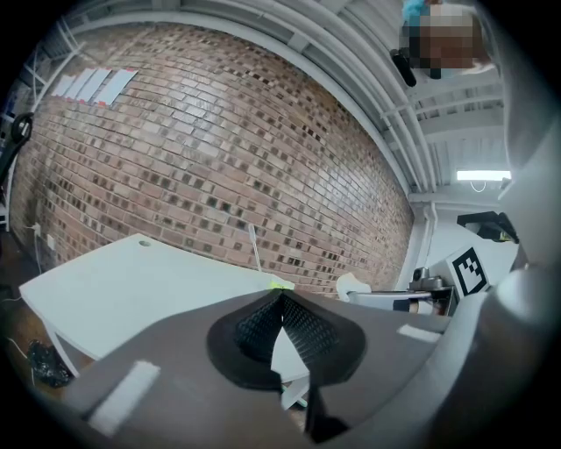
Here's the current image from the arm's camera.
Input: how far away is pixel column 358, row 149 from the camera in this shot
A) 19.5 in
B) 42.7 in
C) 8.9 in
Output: B) 42.7 in
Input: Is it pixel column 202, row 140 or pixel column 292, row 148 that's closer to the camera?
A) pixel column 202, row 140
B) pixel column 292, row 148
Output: A) pixel column 202, row 140
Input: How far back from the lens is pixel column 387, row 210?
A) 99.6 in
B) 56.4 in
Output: B) 56.4 in
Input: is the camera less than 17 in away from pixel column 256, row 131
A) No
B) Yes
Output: A) No
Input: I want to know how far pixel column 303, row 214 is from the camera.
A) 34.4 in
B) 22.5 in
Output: A) 34.4 in
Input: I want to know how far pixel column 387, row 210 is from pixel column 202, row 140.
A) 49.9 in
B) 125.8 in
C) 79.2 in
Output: C) 79.2 in
